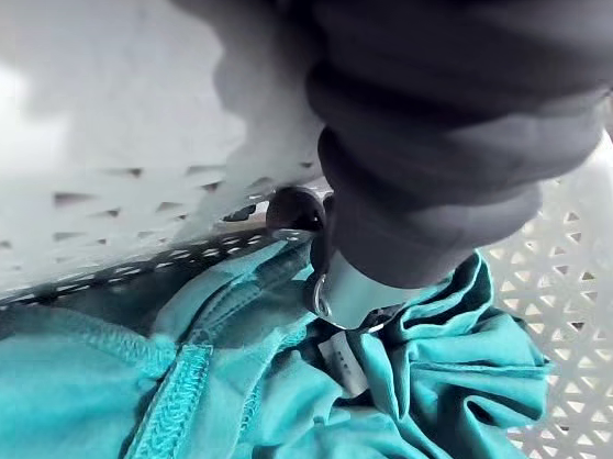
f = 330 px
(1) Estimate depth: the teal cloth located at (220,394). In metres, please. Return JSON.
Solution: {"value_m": 0.115}
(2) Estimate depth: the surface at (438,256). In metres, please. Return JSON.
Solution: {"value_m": 0.070}
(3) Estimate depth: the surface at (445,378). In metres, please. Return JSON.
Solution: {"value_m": 0.148}
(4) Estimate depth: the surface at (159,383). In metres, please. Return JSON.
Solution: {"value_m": 0.113}
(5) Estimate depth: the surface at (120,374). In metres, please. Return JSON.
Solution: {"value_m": 0.110}
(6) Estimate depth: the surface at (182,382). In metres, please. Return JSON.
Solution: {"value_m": 0.112}
